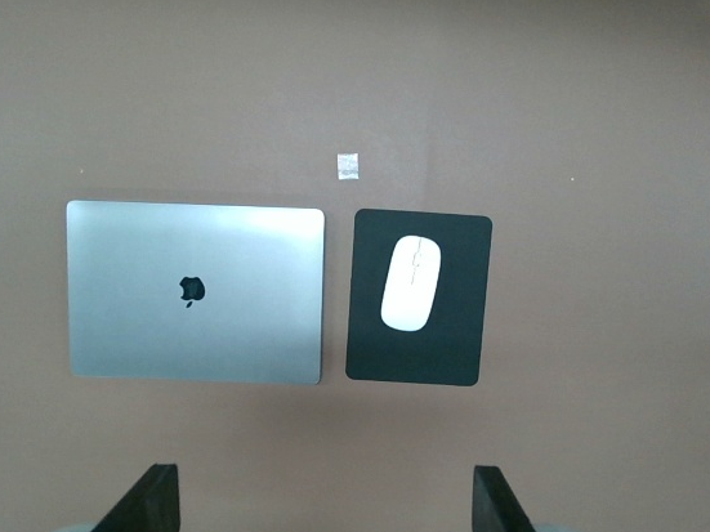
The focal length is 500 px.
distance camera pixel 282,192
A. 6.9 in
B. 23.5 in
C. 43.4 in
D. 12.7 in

B.

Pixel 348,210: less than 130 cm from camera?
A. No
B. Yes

B.

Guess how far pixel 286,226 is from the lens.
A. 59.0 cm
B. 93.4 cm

A.

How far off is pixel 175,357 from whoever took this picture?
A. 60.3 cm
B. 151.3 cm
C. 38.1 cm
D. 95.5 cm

A.

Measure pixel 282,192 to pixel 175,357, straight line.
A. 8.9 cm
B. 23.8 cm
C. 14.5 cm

B.

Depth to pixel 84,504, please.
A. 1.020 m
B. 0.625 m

B.

